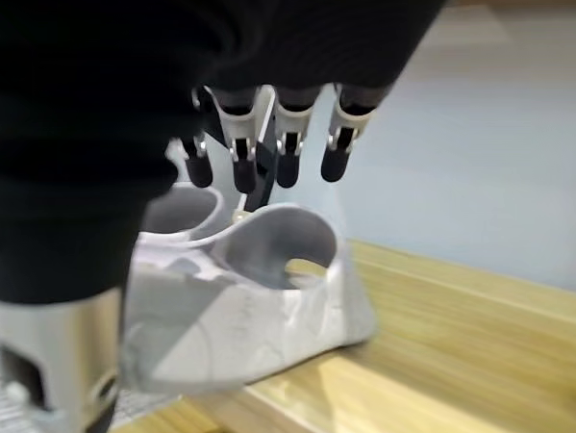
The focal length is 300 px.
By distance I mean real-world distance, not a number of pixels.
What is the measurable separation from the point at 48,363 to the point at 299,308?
10.3 centimetres

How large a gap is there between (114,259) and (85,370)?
0.032 metres

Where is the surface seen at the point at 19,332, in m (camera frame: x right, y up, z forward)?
(-0.057, -0.024, 0.060)

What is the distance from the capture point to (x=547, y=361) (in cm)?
19.1

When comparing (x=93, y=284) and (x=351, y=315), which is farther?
(x=351, y=315)

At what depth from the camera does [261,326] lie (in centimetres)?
13.3

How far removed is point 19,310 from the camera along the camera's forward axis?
0.191ft

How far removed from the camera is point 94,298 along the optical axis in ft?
0.199

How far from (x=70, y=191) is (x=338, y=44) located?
6.0 cm

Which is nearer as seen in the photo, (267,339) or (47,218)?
(47,218)

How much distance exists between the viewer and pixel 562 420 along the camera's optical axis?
0.468ft

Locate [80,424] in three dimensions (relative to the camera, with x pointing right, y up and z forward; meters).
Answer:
(-0.053, -0.053, 0.071)

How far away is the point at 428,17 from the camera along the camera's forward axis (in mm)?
68

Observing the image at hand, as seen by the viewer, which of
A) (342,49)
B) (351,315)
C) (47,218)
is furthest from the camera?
(351,315)

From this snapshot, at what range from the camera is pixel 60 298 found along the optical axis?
0.190ft

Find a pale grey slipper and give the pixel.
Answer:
(257, 297)

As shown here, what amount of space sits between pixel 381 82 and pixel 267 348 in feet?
0.380

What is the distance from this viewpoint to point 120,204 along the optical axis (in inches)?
2.16
